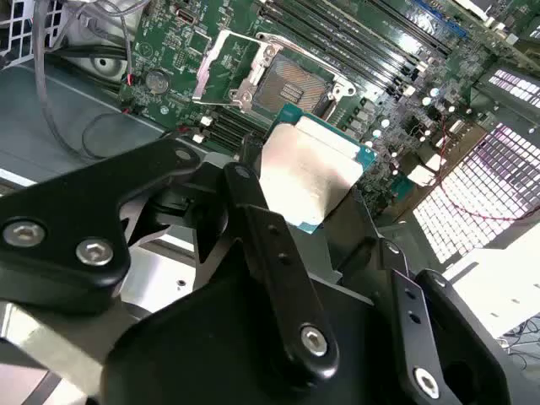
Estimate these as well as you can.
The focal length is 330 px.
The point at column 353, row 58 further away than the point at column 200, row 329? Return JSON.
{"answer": true}

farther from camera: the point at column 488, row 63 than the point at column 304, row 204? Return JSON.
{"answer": true}

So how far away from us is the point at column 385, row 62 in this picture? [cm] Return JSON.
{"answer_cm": 29.2}

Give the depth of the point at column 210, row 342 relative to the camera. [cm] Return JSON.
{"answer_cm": 6.1}

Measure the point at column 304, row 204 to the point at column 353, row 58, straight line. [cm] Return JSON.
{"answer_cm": 19.3}

